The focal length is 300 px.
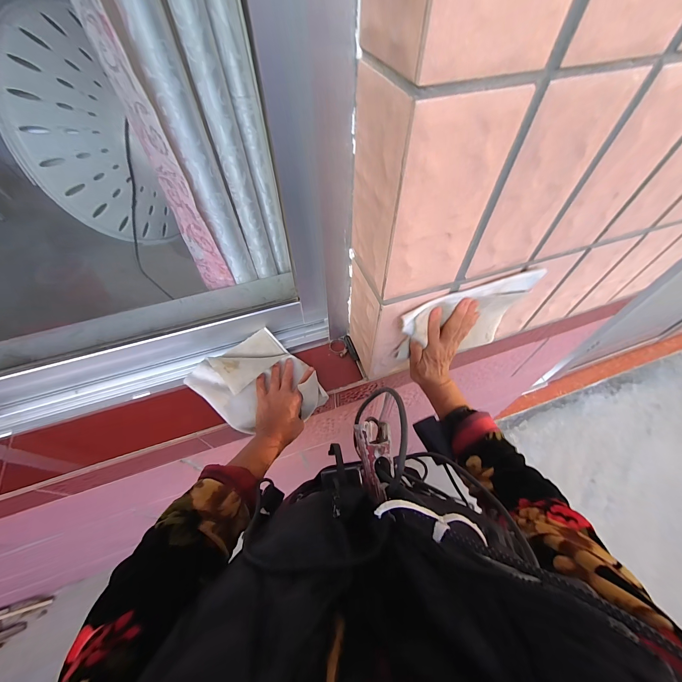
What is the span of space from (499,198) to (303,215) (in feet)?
0.757

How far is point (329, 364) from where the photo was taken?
0.573 meters

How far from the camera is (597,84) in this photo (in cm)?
23.1

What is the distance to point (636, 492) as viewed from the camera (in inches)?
48.67

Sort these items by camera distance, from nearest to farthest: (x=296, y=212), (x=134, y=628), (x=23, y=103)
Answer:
(x=134, y=628)
(x=296, y=212)
(x=23, y=103)

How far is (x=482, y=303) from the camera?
0.436 m

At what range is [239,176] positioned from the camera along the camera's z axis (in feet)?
1.618

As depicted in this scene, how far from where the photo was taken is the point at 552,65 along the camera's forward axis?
21.1 centimetres

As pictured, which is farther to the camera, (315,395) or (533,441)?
(533,441)

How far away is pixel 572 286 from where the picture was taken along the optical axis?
51.0 centimetres

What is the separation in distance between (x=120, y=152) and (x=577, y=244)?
0.852 meters

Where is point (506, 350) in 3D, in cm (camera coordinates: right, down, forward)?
(37.6, 2.2, 67.2)

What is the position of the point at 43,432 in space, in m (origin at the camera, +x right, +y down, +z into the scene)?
(-0.538, 0.165, 0.536)

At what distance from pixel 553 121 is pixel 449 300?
0.208 m

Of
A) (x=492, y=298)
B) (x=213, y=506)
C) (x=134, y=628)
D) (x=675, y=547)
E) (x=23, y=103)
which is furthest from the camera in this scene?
(x=675, y=547)

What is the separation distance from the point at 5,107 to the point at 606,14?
2.746 ft

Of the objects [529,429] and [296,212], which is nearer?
[296,212]

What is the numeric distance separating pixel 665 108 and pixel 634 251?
286mm

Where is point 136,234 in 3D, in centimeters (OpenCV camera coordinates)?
(-50.5, -26.3, 73.4)

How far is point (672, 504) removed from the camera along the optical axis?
3.953ft

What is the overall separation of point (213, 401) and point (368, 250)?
1.190ft

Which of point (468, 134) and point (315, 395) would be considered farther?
point (315, 395)

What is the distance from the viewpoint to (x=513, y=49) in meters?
0.193
